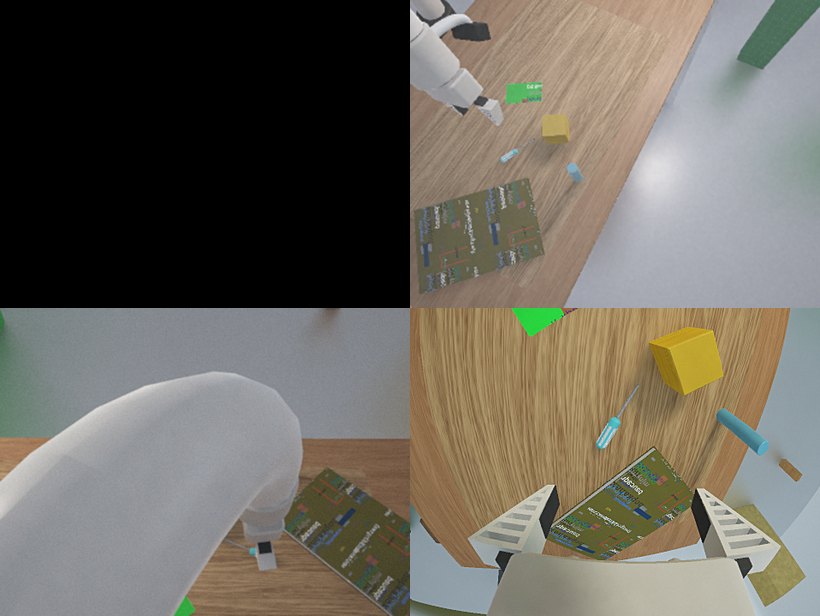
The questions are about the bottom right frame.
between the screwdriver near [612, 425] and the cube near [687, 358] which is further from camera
I think the screwdriver.
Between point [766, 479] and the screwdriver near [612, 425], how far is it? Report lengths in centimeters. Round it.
That's roughly 242 cm.
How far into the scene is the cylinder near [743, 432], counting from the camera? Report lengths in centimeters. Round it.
The camera is 22 cm from the cylinder near [743, 432].
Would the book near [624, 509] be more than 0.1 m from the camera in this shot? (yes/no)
Yes
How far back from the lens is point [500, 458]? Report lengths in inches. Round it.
Roughly 9 in from the viewpoint.
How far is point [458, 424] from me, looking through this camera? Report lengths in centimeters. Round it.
Estimated at 20 cm.
